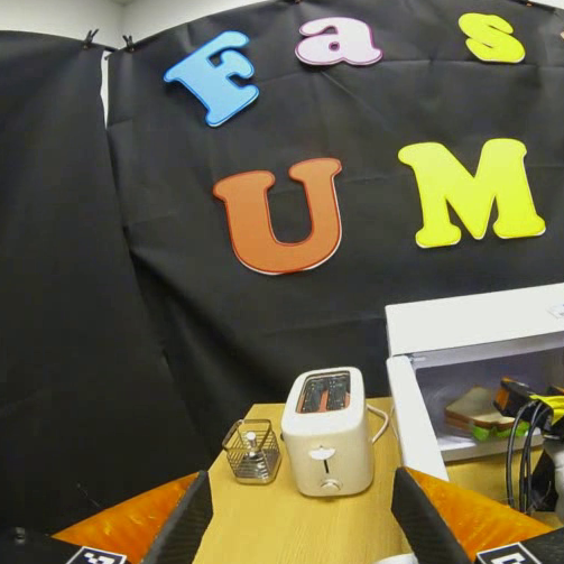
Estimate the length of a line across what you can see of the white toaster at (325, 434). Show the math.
Physical size ~ 11.8 cm
Opposite edges: (283, 442), (369, 426)
Apparent size = sqrt((369 - 283)**2 + (442 - 426)**2) = 87 px
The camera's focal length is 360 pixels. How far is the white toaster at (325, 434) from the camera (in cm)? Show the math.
Depth = focal length * physical size / apparent size = 360 * 11.8 / 87 = 48.8 cm
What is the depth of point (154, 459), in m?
0.782
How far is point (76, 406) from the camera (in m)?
0.635
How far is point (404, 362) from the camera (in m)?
0.421
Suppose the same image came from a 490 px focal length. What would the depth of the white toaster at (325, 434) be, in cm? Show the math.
Depth = focal length * physical size / apparent size = 490 * 11.8 / 87 = 66.5 cm
